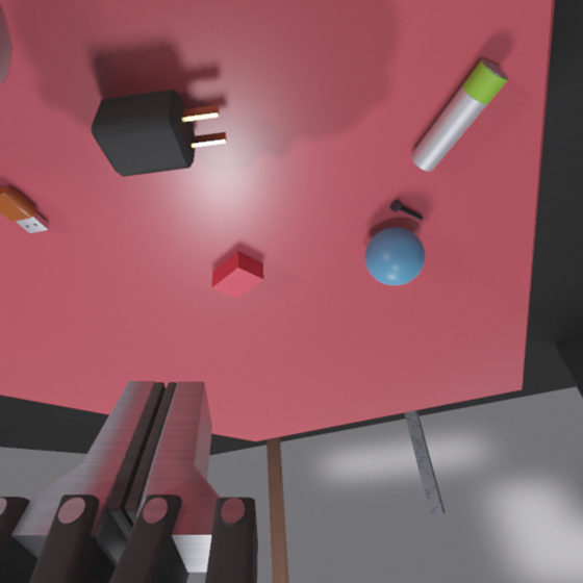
Between the plug at pixel (21,210) and the spot at (230,98), the closer to the fingers is the spot at (230,98).
The spot at (84,27) sits six inches from the gripper's fingertips.
Relative to the jaws, the side-to-side position of the ball at pixel (395,256) is four inches to the right.
